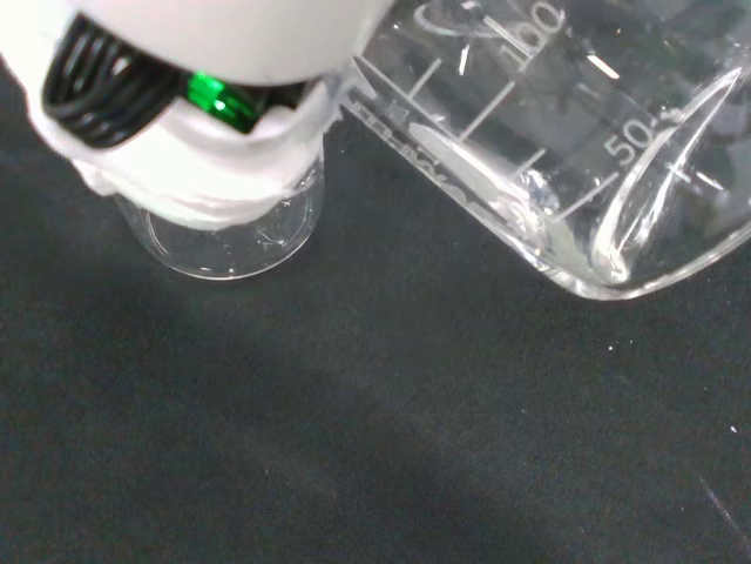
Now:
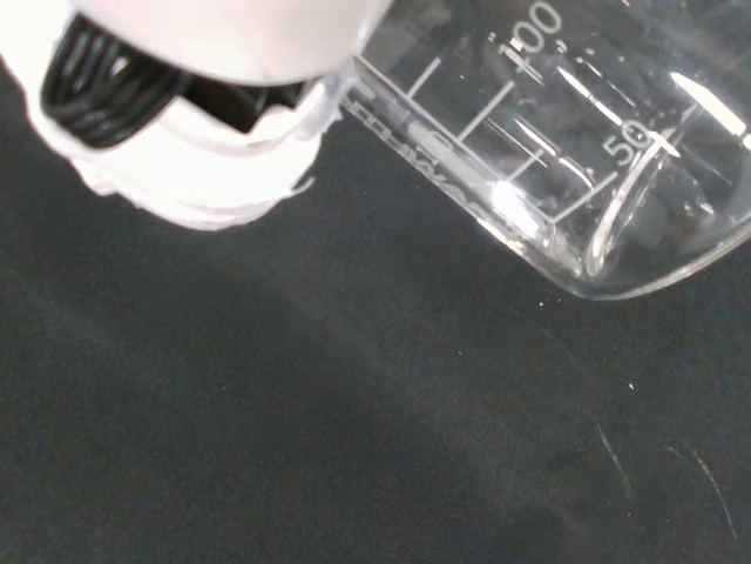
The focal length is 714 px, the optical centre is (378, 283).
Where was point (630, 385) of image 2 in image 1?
[732, 428]
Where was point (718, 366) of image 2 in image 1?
out of view
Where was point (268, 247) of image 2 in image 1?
[304, 321]
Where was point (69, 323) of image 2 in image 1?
[110, 419]
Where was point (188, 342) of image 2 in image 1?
[228, 426]
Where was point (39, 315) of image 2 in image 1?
[81, 414]
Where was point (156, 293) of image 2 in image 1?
[195, 379]
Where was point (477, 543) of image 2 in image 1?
out of view
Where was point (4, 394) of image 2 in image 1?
[47, 496]
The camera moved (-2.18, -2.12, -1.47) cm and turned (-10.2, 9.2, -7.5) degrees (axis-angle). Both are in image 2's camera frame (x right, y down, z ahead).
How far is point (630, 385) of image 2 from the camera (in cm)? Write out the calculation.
In image 1: (732, 428)
Lens distortion: small
With the camera's turn undone = (732, 428) rotated by (10.2, -9.2, 7.5) degrees = (581, 328)
Disparity in y = 328 - 385 = -57 px
Pixels from centre = 328 - 283 = 45 px
Depth = (focal length * move down - pixels from centre * move ahead) / disparity = (714 * (-2.12) - 45 * (-1.47)) / (-57) = (-1513.68 - (-66.15)) / (-57) = -1447.53 / (-57) = 25.4 cm
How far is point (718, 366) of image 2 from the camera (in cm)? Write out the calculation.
In image 1: out of view, so can't triangulate
Depth ≈ 26.2 cm
